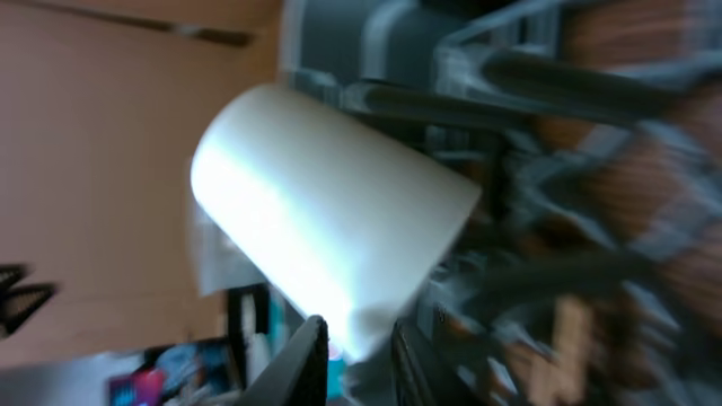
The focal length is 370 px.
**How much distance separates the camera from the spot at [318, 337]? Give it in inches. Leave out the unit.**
3.3

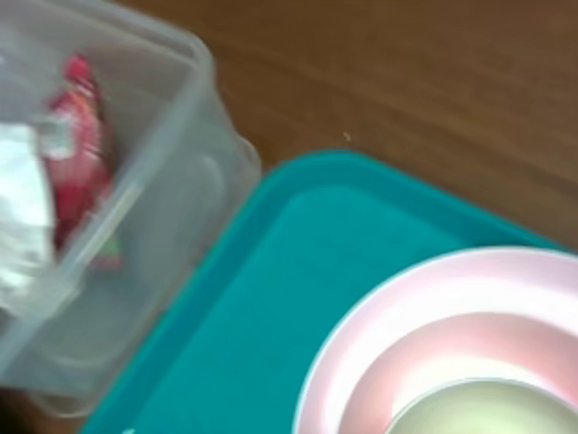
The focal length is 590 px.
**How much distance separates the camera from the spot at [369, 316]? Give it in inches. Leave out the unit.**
11.1

